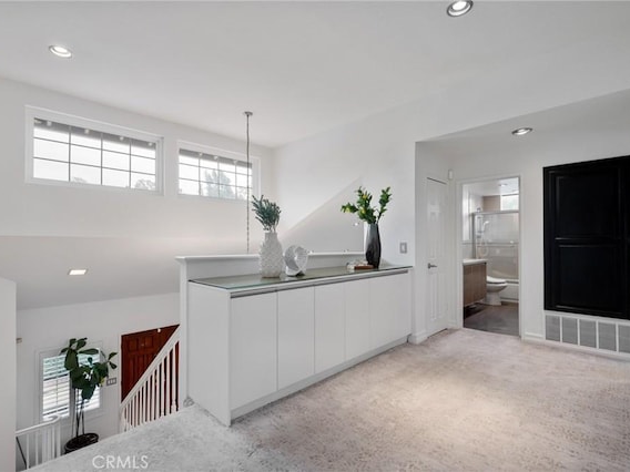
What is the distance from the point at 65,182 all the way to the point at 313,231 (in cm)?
322

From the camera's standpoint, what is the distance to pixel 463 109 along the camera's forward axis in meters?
3.23

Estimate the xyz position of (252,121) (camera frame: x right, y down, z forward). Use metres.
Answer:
(-0.83, -1.51, 4.18)

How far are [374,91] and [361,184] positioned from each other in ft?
4.03

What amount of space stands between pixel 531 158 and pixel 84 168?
515 cm

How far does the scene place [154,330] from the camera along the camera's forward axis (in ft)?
16.7

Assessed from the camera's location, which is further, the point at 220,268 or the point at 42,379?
the point at 42,379

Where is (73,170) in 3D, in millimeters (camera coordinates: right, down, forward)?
(-2704, -740, 3503)

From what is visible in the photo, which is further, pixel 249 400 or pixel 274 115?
pixel 274 115

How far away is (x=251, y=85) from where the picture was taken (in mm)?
3238

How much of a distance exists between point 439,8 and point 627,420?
2.92m

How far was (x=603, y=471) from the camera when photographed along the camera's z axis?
1.62 metres

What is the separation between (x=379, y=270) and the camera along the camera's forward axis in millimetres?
3310

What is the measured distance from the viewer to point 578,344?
343 centimetres

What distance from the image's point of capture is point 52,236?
3.14m

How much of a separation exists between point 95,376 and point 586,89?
6.21 metres

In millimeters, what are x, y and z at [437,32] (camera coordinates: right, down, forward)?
(926, -1544, 2451)

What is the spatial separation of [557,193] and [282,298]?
10.8 ft

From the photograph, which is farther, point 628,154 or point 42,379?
point 42,379

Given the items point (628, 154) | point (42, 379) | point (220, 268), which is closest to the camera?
point (220, 268)

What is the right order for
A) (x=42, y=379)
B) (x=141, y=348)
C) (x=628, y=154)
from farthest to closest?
1. (x=141, y=348)
2. (x=42, y=379)
3. (x=628, y=154)

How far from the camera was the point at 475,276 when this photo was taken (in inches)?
227

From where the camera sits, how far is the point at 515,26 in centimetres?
239
